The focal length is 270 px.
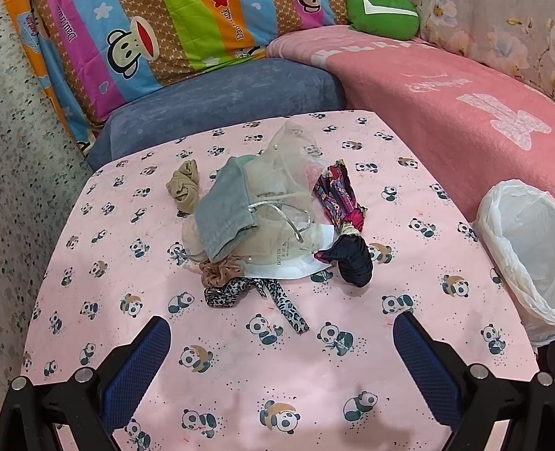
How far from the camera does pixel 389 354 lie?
0.224 meters

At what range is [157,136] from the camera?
0.629 metres

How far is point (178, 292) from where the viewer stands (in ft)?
0.992

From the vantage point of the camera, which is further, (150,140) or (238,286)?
(150,140)

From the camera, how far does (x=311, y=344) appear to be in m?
0.245

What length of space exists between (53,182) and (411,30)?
62.31 inches

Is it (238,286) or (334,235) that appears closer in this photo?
(238,286)

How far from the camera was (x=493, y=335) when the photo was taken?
0.683 feet

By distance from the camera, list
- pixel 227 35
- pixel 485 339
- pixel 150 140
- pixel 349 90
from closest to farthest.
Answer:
pixel 485 339, pixel 150 140, pixel 349 90, pixel 227 35

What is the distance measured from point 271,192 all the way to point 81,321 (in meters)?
0.307

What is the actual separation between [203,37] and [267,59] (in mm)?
283

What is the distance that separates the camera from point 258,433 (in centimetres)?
19.0

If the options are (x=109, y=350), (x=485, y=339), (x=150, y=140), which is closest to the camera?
(x=485, y=339)

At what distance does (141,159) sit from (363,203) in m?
0.464

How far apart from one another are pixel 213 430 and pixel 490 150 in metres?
0.618

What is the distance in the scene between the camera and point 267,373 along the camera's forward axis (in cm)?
23.0

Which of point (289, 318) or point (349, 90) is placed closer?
point (289, 318)

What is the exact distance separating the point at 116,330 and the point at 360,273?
0.944ft

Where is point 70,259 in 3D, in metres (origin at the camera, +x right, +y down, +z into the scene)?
(-0.352, 0.053, 0.365)

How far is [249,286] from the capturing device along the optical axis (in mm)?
296

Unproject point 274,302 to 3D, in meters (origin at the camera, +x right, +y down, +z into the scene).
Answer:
(-0.004, 0.080, 0.280)

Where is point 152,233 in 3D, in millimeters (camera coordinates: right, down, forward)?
(-183, 10, 372)

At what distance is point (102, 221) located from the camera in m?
0.412
